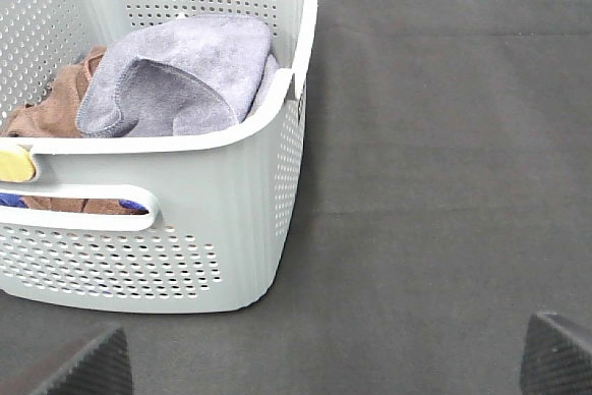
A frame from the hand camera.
Distance from the claw tips to the brown cloth located at column 46, row 107 is estimated at 437 millimeters.
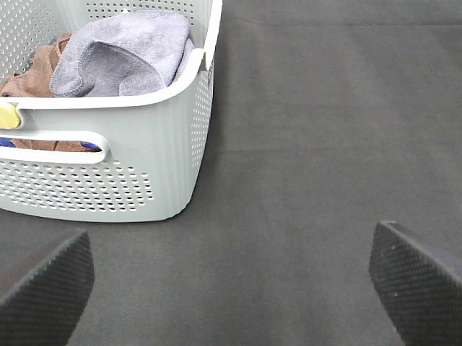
Distance from the claw tips to the grey perforated basket located at column 145, row 158 is estimated at 199 millimeters.
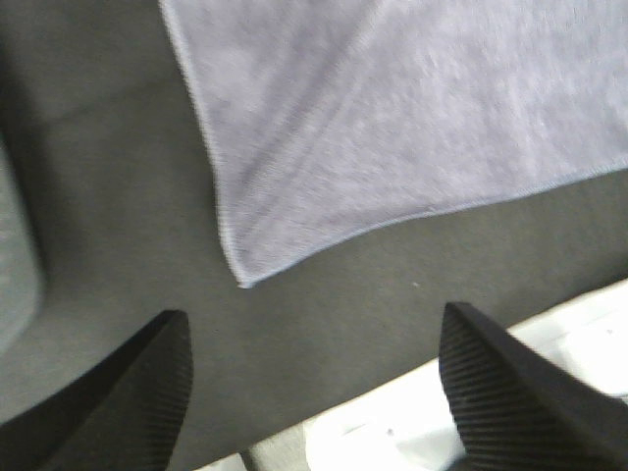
Distance from the claw tips to the towel located at column 412, row 118 is estimated at 225 millimeters.
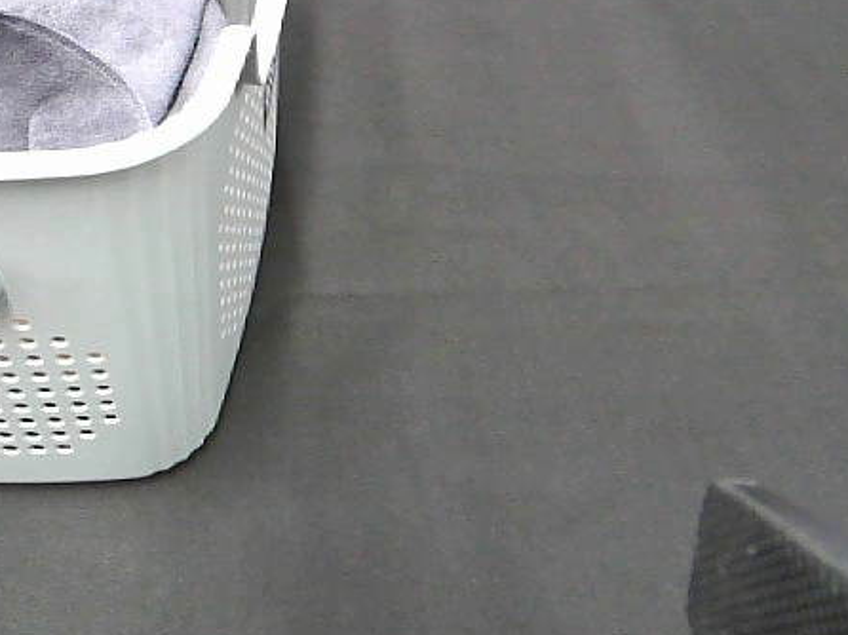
Distance from the claw tips to the pale grey perforated plastic basket located at column 56, row 297 is estimated at 195 millimeters.
